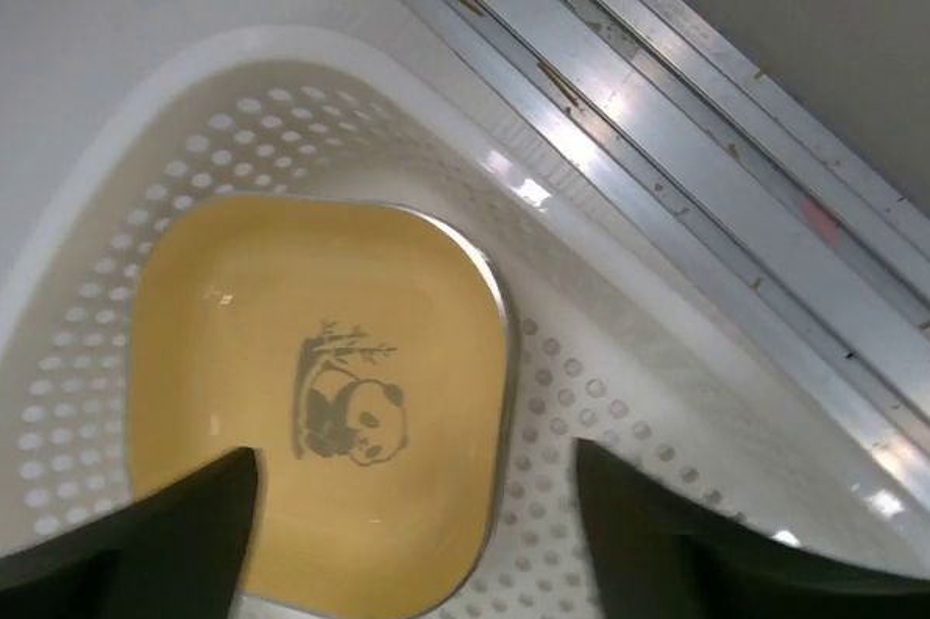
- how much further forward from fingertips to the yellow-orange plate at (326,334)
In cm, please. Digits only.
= 8.4
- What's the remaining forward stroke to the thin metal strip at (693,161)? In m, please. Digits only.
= 0.137
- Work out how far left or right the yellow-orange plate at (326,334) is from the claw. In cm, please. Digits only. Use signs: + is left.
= 3.7
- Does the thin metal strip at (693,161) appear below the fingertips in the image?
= no
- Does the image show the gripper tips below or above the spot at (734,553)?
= above
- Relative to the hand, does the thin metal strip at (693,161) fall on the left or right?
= right
